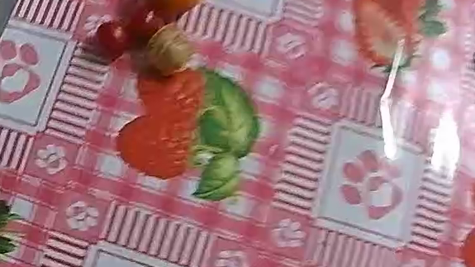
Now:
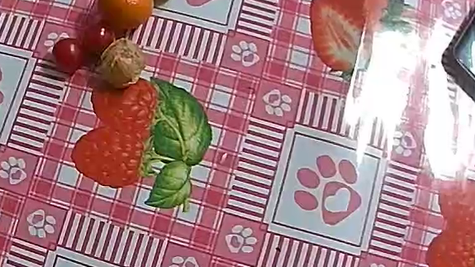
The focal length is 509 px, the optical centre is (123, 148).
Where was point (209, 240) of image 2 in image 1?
[257, 234]
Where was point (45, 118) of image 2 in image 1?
[86, 104]
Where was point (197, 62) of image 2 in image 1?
[243, 51]
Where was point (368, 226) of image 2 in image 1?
[409, 221]
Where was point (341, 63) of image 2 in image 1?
[383, 59]
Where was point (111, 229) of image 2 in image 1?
[157, 222]
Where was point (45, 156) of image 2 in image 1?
[87, 144]
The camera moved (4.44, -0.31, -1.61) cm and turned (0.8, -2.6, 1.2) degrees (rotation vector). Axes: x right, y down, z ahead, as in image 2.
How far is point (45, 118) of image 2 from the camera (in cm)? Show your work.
Same point in image 1: (86, 104)
Lens distortion: small
With the camera's turn undone = (86, 104) rotated by (-0.8, 2.6, -1.2) degrees = (108, 112)
Parallax in x = 108 - 45 = 63 px
Pixels from centre = 108 - 123 = -15 px
Depth = (focal length * move right - pixels from centre * move ahead) / parallax = (509 * 4.44 - (-15) * (-1.61)) / 63 = (2259.96 - 24.15) / 63 = 2235.81 / 63 = 35.5 cm
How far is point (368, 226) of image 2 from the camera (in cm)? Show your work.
Same point in image 1: (409, 221)
Lens distortion: too large to triangulate
Estimated depth: about 31.6 cm
